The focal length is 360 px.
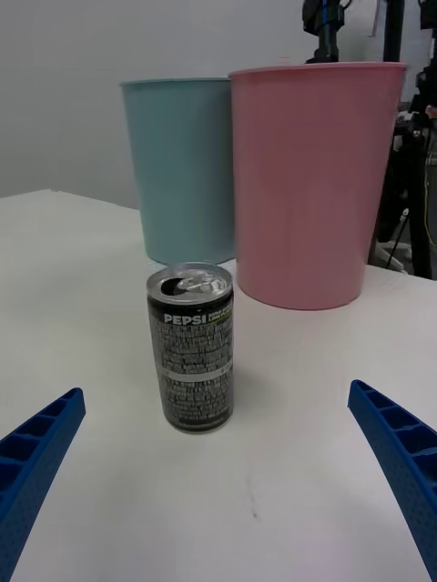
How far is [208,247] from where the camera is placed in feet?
1.552

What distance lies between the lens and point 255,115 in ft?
1.015

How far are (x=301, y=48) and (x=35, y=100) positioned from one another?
2063 millimetres

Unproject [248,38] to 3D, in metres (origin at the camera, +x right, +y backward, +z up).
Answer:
(0.198, -2.102, 1.521)

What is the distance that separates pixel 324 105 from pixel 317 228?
103mm

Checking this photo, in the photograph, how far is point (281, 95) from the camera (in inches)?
11.29

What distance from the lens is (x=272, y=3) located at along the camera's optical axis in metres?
2.183

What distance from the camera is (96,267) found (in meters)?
0.490

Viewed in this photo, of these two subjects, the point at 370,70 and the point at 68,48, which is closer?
the point at 370,70

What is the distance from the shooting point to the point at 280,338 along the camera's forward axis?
1.093ft

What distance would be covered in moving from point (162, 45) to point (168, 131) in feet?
5.355

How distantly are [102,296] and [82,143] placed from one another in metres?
1.347

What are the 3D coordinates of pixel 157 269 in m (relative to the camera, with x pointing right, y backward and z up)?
(-0.077, -0.479, 0.032)

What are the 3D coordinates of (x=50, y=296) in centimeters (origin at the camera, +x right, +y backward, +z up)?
(-19.4, -42.0, -0.3)

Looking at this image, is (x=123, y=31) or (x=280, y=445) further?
(x=123, y=31)

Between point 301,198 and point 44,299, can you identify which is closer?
point 301,198

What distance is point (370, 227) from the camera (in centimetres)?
36.0

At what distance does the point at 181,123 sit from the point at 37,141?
1240 mm

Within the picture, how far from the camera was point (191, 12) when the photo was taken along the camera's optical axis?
68.82 inches

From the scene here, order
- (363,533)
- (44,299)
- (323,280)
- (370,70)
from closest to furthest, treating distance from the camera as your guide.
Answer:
(363,533) → (370,70) → (323,280) → (44,299)

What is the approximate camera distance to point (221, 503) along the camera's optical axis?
197 millimetres

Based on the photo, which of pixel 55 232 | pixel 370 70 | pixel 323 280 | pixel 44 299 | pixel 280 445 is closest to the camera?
pixel 280 445

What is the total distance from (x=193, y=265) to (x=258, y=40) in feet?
8.193
